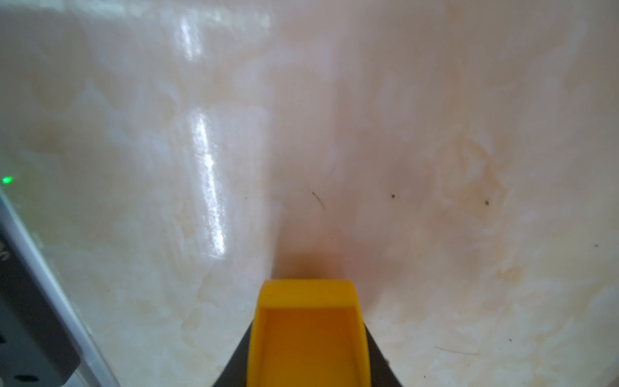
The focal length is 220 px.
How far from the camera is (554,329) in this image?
4.84 inches

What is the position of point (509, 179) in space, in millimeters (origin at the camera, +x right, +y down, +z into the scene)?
(75, -4, 80)

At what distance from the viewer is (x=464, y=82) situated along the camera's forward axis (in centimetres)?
6.5

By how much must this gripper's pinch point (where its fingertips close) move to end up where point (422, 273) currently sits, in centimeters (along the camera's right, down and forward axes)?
(5.5, -1.5, 0.5)

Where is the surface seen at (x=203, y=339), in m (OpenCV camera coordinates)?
(-0.053, 0.073, 0.113)

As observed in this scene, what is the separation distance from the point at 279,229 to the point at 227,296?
43 millimetres

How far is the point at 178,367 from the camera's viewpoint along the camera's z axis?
0.123 metres

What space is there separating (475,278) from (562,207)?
0.139ft

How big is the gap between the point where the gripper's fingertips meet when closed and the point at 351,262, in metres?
0.030

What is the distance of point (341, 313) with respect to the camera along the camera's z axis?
2.84 inches

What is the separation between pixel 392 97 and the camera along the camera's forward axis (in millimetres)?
66

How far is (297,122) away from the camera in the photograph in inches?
2.68

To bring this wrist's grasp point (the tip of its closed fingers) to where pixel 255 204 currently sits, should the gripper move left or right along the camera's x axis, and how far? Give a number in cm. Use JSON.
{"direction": "left", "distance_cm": 1.8}

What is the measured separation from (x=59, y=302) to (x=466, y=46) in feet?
0.598

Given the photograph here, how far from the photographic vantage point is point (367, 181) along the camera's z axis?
0.078 metres

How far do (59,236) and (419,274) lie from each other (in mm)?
149

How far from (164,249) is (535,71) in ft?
0.455

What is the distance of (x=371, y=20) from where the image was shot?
0.058 m

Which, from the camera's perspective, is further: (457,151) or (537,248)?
(537,248)

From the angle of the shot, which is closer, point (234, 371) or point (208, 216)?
point (234, 371)

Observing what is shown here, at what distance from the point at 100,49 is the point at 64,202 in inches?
2.09

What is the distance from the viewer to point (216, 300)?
10.1cm

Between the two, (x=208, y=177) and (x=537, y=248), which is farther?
(x=537, y=248)

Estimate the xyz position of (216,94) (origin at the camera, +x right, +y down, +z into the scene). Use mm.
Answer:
(-26, -26, 64)

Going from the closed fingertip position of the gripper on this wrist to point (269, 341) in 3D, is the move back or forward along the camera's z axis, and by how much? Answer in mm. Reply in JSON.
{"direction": "back", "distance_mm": 28}
